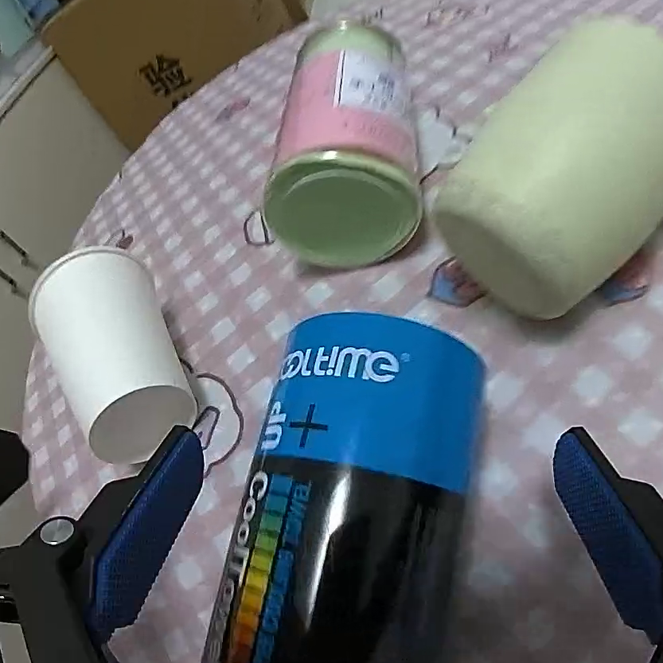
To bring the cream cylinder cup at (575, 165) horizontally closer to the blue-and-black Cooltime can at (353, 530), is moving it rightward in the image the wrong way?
yes
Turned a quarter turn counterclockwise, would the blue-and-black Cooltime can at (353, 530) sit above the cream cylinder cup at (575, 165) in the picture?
no
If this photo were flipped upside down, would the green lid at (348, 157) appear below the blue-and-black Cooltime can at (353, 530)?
yes
